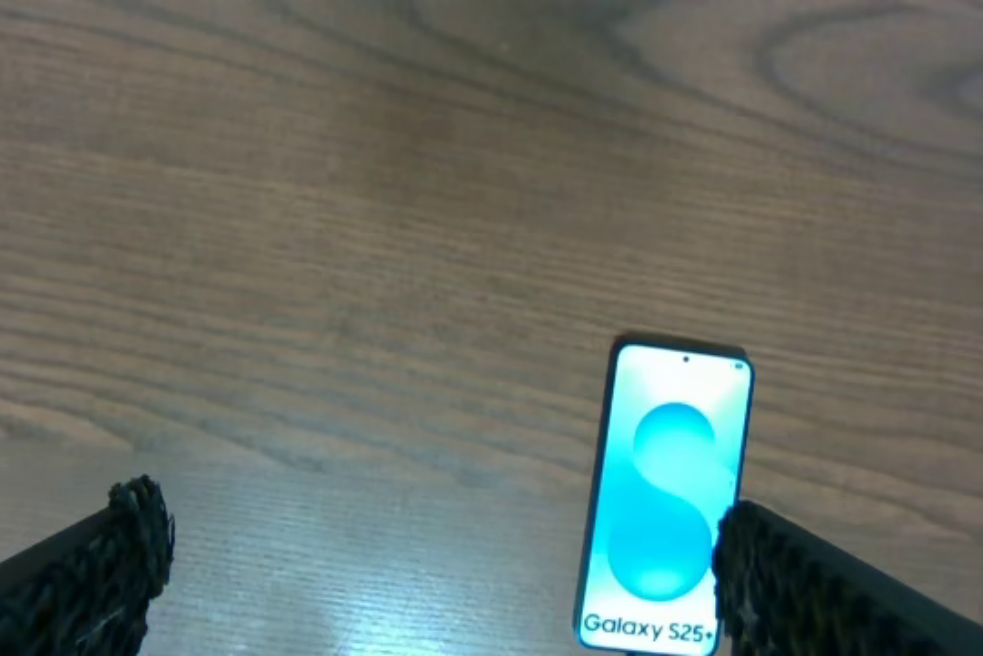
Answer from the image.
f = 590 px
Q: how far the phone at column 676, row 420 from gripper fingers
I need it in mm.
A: 241 mm
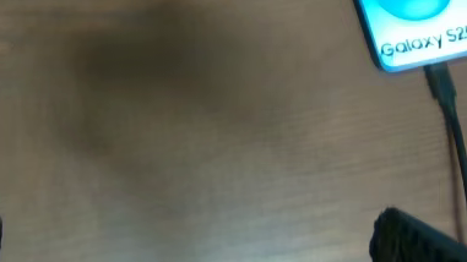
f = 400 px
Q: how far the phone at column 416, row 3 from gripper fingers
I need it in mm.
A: 243 mm
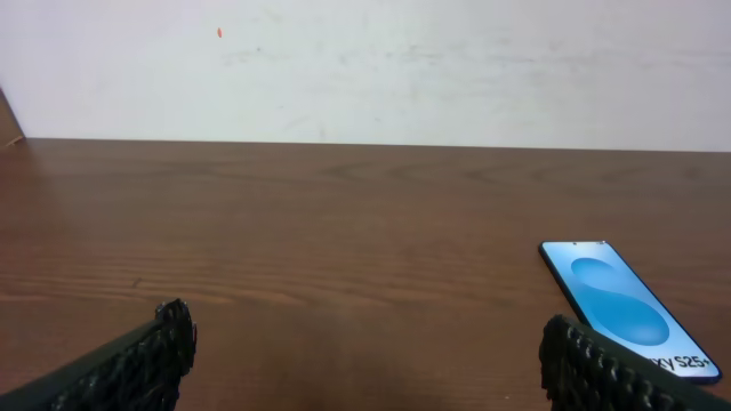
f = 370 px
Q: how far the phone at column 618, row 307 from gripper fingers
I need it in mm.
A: 310 mm
